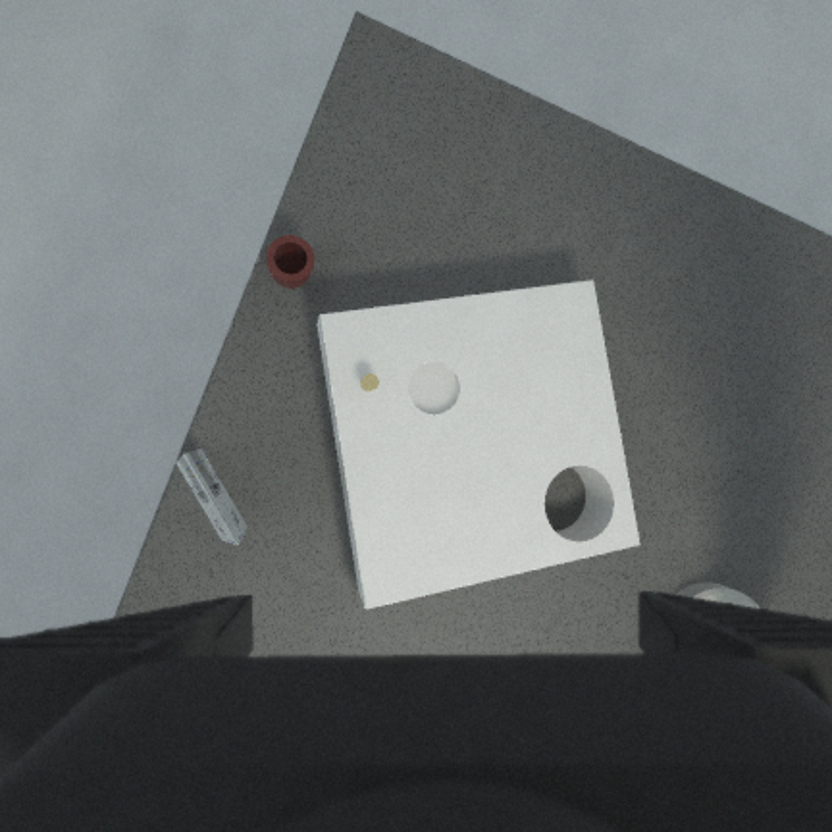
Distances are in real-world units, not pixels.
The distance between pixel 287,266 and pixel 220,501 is 15.9 cm.
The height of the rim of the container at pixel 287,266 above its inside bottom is 2.3 cm.
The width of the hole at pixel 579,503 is 5.0 cm.
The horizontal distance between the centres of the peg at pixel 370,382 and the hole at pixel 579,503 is 16.1 cm.
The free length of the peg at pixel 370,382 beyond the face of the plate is 1.4 cm.
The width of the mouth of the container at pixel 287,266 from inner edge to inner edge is 2.1 cm.
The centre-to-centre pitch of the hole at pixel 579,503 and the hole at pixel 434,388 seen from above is 12.4 cm.
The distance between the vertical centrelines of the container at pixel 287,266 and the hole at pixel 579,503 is 24.7 cm.
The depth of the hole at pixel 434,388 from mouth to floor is 0.7 cm.
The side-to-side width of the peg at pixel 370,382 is 1.0 cm.
